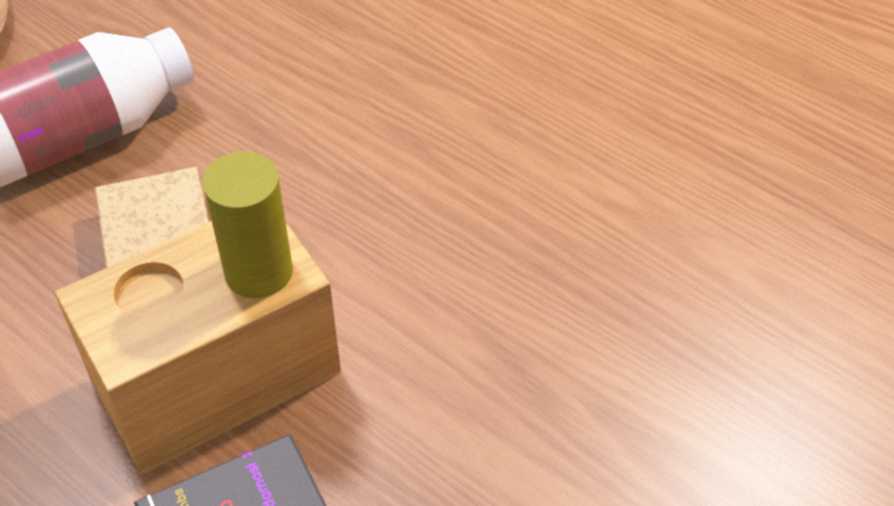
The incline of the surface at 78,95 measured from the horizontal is 46°.
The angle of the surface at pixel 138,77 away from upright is 31°.
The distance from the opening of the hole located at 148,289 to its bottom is 0.5 cm.
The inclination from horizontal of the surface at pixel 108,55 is 17°.
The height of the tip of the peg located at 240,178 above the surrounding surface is 5.5 cm.
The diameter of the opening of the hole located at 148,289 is 2.8 cm.
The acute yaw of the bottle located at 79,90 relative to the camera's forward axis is 57°.
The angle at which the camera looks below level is 51°.
